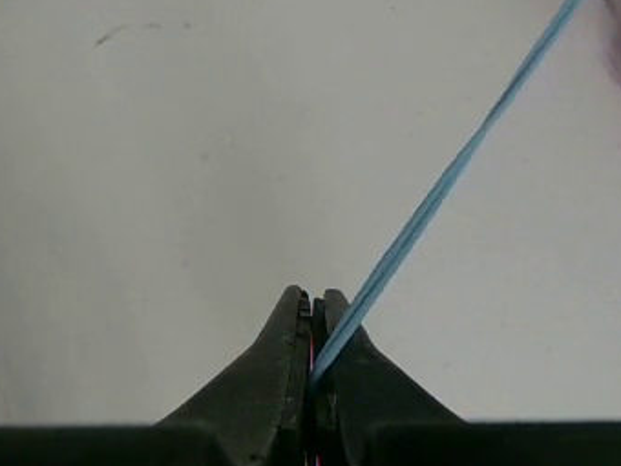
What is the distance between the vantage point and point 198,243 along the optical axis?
417 mm

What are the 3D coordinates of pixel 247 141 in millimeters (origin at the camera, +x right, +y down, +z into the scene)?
(-39, -57, 447)

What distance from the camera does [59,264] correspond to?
1.278 ft

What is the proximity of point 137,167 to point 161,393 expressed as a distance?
5.11 inches

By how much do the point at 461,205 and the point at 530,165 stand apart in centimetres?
7.0

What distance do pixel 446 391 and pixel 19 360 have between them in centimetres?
24.1

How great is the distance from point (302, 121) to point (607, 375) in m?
0.261

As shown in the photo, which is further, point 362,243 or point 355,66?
point 355,66

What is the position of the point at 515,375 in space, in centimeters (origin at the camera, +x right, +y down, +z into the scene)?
(12.9, 8.9, 45.5)

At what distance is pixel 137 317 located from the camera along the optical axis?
0.394m

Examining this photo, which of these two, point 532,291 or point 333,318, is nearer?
point 333,318

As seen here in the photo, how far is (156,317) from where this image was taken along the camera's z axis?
397mm

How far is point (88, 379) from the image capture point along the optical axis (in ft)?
1.235

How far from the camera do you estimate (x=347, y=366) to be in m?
0.099

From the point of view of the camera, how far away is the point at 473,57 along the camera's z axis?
0.526 m

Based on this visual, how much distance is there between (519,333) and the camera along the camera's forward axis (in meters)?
0.465
